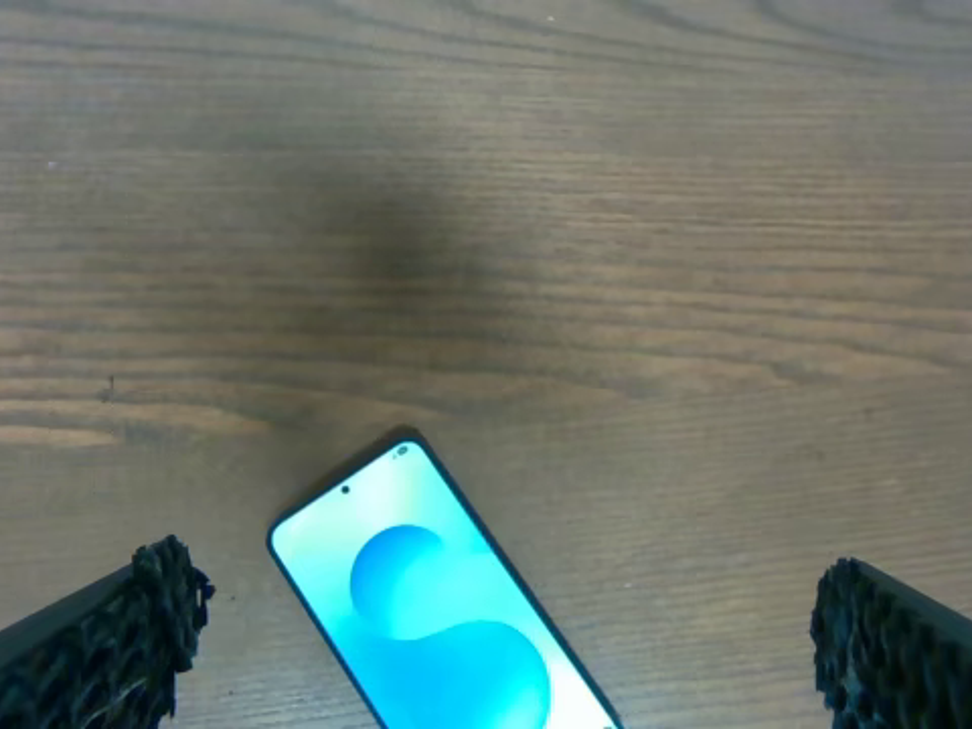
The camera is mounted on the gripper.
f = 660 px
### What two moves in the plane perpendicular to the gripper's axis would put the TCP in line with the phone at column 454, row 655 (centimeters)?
It's 2.0 cm to the left and 14.5 cm down.

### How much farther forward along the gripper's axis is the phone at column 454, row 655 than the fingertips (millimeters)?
112 mm ahead.

